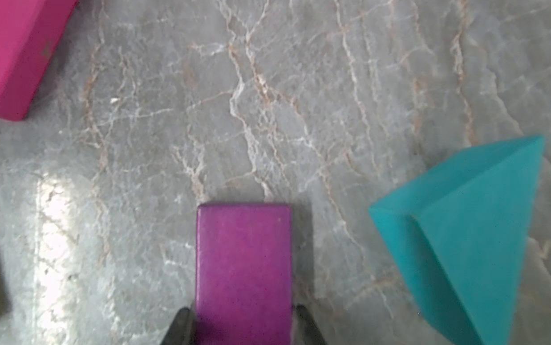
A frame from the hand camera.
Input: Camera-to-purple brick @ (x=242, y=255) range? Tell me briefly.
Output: About 3.5 inches.
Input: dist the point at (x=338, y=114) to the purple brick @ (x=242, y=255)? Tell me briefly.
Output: Close to 2.3 inches.
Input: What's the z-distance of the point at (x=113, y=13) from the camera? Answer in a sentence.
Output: The depth is 4.0 inches.
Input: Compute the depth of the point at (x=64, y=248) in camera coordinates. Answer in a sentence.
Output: I'd say 3.8 inches.
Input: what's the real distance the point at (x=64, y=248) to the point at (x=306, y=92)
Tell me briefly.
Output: roughly 3.9 inches
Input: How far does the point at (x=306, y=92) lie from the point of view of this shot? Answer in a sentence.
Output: Its depth is about 4.3 inches.
